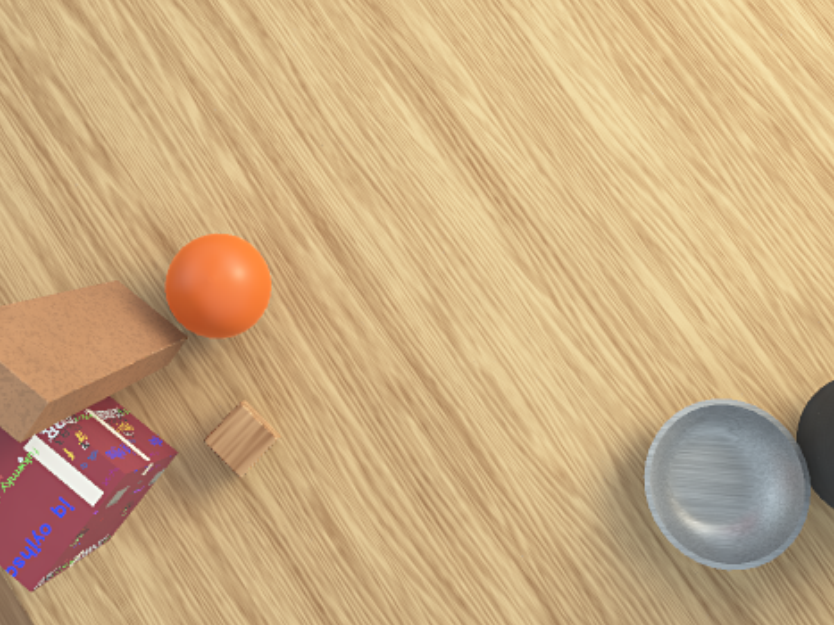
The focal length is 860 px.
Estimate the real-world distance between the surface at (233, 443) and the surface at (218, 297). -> approximately 0.079 meters
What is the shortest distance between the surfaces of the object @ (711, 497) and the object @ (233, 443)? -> approximately 0.194 meters
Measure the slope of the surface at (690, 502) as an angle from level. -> approximately 2 degrees
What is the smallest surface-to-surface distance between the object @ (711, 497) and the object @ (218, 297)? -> approximately 0.217 meters
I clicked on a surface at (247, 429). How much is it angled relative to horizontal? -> approximately 1 degree
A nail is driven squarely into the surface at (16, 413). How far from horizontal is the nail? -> approximately 75 degrees
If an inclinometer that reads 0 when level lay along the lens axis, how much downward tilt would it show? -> approximately 83 degrees
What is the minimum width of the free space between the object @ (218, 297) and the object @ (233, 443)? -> approximately 0.035 meters
